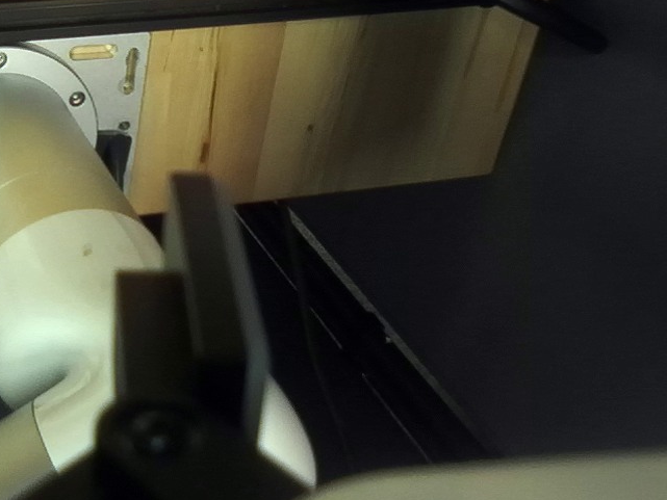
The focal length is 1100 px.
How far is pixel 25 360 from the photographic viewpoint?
419 millimetres

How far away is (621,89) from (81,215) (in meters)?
0.410

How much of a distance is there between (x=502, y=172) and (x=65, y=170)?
420mm

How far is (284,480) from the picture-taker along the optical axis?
98mm

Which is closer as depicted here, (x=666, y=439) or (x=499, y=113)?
(x=666, y=439)

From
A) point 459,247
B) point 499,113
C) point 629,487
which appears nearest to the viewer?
point 629,487

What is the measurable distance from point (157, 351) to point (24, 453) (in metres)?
0.291

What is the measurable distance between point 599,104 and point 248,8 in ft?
0.817

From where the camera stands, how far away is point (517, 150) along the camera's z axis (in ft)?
2.695

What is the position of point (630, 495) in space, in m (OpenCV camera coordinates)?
(0.019, 0.017, 0.082)

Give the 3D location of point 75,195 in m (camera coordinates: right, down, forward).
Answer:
(-0.112, -0.024, 0.473)

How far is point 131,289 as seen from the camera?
12.8 centimetres

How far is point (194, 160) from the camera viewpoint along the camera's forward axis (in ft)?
2.308

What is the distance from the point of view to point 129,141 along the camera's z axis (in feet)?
2.175

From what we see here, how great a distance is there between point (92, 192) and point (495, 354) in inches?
17.14

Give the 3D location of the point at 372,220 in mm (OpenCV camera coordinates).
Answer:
(28, -24, 945)

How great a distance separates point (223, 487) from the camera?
0.315 feet

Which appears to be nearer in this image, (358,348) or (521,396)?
(521,396)

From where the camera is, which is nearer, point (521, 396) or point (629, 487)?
point (629, 487)

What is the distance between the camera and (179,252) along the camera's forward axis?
123mm

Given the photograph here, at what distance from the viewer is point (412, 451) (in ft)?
2.862

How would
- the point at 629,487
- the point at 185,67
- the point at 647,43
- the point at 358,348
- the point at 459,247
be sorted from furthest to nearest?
the point at 358,348 > the point at 459,247 > the point at 647,43 > the point at 185,67 > the point at 629,487

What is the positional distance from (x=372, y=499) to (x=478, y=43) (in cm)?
70.7
